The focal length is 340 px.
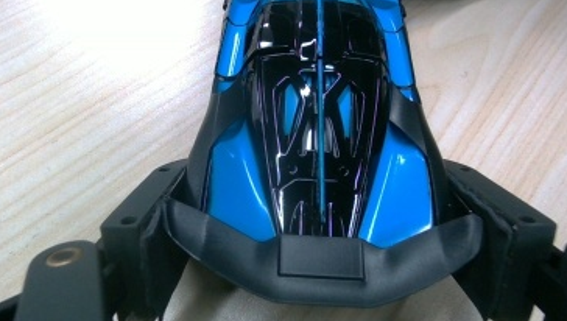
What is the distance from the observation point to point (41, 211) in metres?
0.106

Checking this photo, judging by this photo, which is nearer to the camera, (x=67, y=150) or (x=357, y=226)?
(x=357, y=226)

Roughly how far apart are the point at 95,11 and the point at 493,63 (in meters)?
0.178

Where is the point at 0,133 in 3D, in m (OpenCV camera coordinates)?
(-0.103, -0.010, 0.120)

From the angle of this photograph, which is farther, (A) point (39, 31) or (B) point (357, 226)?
(A) point (39, 31)

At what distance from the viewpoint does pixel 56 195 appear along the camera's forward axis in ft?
0.356

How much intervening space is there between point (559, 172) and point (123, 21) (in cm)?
18.4

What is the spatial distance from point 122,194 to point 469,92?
0.438 feet

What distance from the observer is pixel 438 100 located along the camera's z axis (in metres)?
0.131

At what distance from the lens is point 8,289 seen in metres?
0.094

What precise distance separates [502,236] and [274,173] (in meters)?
0.045

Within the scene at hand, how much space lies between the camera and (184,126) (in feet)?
0.403

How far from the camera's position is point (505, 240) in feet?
0.201

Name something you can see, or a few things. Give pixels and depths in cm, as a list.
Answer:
- car (320,112): 7.9 cm

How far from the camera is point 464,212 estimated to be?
2.90 inches

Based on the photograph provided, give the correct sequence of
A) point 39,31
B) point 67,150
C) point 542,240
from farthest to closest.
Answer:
point 39,31, point 67,150, point 542,240

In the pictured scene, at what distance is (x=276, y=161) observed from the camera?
7.5 centimetres

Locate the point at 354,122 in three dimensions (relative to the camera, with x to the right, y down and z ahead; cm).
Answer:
(1.7, -0.9, 8.0)
